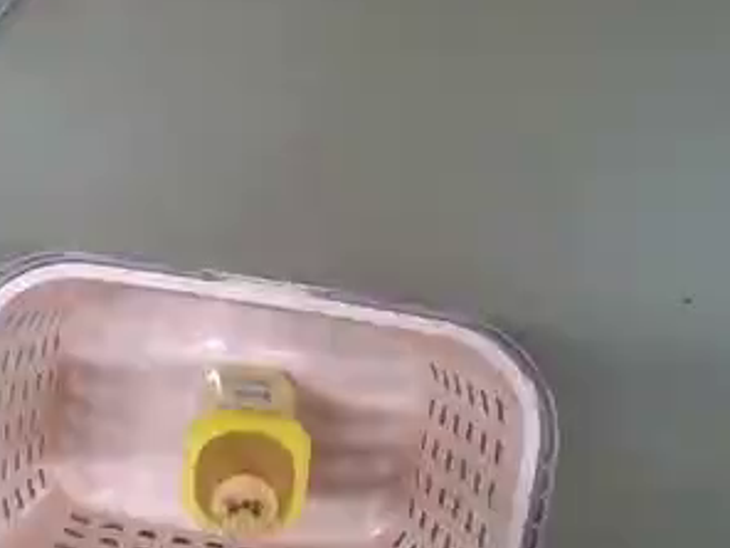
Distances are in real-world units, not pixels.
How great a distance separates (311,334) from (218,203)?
0.104m

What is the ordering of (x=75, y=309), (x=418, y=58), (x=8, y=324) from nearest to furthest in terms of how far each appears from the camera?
(x=8, y=324)
(x=75, y=309)
(x=418, y=58)

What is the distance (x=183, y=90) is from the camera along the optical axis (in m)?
0.610

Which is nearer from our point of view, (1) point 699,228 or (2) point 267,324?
(2) point 267,324

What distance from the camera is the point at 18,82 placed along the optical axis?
23.44 inches

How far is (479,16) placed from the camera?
2.075 ft

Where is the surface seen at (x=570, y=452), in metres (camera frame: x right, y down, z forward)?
(0.134, 0.119, 0.656)

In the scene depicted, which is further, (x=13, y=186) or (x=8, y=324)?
(x=13, y=186)

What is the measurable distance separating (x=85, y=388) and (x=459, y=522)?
9.90 inches

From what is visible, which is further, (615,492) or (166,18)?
(615,492)

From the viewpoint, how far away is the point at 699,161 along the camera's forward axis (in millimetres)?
656

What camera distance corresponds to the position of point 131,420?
2.004ft

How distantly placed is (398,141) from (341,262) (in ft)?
0.278

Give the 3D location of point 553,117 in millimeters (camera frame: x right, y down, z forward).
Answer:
(116, -98, 642)

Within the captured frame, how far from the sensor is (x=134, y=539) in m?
0.579

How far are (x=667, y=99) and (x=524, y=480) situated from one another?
298mm

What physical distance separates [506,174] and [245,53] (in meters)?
0.184

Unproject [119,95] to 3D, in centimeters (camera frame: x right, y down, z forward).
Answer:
(-15.7, -11.4, 60.5)

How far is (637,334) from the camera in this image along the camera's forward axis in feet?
2.157

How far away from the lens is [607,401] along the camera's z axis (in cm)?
65.7

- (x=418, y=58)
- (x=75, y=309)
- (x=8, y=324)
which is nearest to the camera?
(x=8, y=324)

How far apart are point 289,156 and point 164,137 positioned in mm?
82

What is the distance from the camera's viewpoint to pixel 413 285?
2.087 feet
